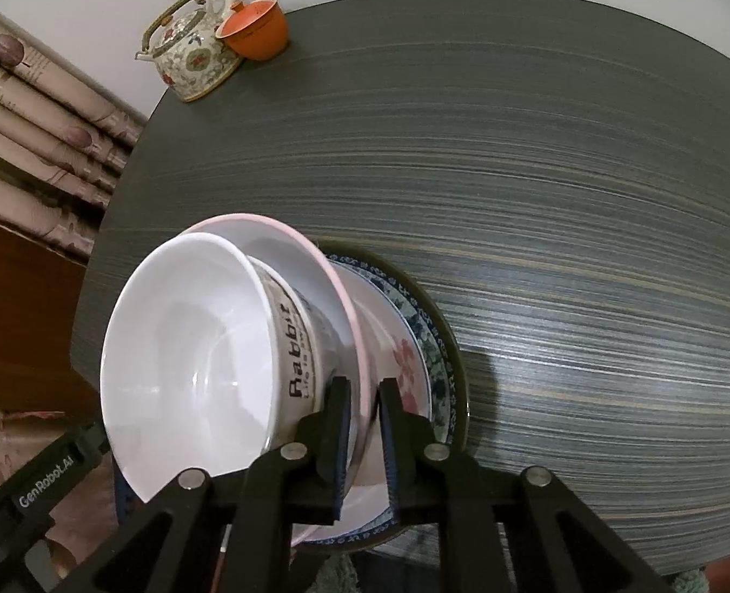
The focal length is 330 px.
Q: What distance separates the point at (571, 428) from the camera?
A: around 17.6 centimeters
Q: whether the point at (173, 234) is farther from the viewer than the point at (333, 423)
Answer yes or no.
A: yes
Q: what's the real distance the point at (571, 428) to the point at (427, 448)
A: around 16.2 centimeters
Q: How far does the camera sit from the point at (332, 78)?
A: around 30.7 centimeters
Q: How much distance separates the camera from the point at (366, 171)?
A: around 26.4 centimeters
